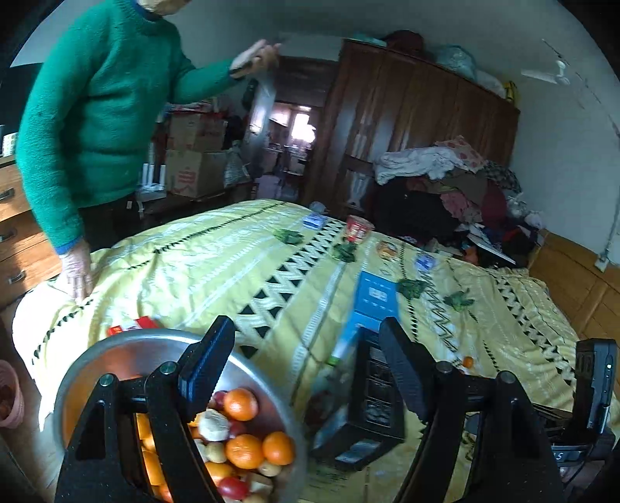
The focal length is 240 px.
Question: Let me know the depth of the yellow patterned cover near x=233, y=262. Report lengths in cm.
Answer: Its depth is about 65.4 cm.

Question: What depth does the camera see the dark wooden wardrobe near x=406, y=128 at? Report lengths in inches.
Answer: It's about 71.0 in away.

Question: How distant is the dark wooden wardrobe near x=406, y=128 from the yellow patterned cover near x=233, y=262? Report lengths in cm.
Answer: I'd say 198.7 cm.

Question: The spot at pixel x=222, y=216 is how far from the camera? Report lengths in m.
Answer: Its depth is about 0.938 m.

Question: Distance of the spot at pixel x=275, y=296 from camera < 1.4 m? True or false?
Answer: True

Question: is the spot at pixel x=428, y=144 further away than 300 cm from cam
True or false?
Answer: False

